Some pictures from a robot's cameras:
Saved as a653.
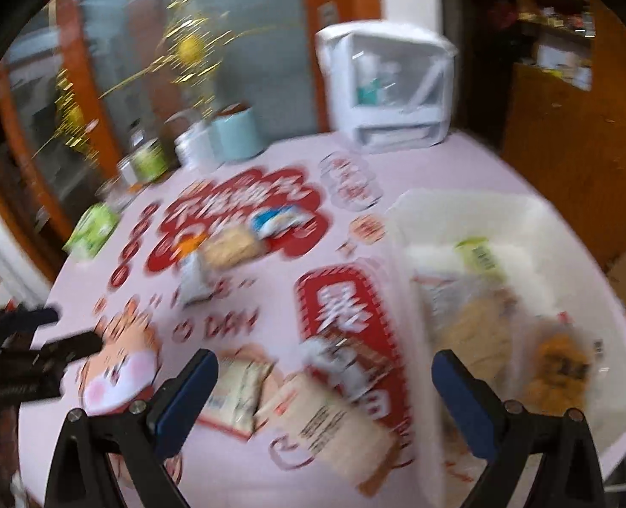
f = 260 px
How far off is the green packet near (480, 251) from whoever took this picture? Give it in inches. 11.2in, roughly.
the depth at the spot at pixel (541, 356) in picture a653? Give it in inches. Roughly 5.4in.
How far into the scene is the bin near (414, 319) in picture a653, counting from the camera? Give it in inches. Maybe 6.6in.
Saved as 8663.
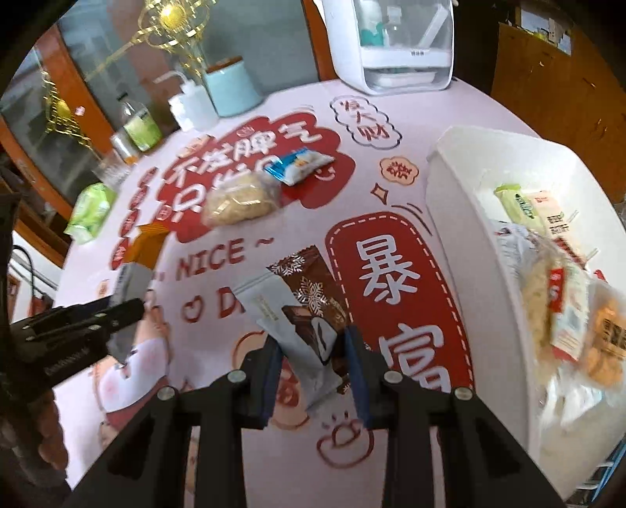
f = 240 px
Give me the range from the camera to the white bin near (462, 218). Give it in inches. 5.7in from the camera.
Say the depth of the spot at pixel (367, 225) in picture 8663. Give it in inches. Approximately 9.0in.
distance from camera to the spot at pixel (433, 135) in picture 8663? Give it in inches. Approximately 11.3in.
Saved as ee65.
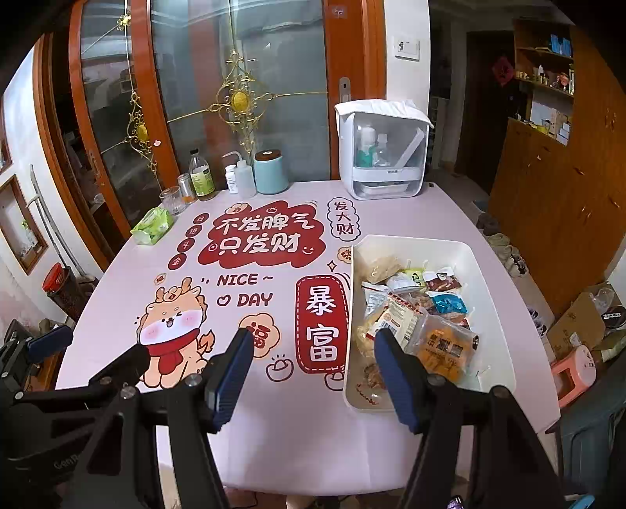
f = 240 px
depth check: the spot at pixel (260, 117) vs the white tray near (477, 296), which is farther The spot at pixel (260, 117) is farther.
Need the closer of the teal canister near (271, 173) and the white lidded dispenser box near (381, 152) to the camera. Going with the white lidded dispenser box.
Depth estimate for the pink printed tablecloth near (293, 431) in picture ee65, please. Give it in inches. 10.9in or so.
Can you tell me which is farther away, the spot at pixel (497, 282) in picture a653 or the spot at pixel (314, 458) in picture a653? My answer is the spot at pixel (497, 282) in picture a653.
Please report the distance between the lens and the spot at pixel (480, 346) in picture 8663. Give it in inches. I'd estimate 5.3in.
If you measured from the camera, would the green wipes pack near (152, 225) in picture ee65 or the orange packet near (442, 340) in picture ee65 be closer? The orange packet.
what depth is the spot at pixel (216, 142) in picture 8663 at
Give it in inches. Its depth is about 14.9in.
